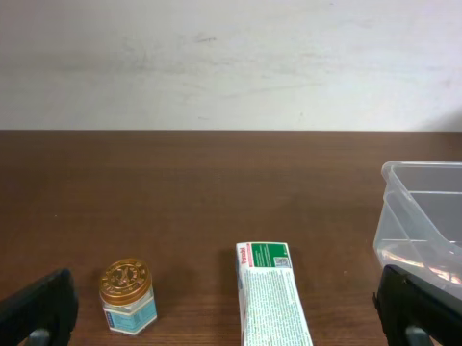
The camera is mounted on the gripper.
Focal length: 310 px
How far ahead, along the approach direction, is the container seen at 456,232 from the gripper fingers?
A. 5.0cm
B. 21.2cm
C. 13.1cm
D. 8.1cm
B
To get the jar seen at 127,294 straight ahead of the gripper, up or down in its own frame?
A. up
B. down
B
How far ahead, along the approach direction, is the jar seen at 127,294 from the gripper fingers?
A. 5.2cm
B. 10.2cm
B
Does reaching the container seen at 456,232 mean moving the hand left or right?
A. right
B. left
A
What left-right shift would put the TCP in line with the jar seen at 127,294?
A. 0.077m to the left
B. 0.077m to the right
A
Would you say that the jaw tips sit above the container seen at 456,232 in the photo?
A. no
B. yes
A
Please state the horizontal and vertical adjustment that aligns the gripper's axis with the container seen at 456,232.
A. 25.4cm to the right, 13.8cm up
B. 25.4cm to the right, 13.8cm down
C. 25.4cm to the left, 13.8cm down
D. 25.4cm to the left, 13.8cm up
B
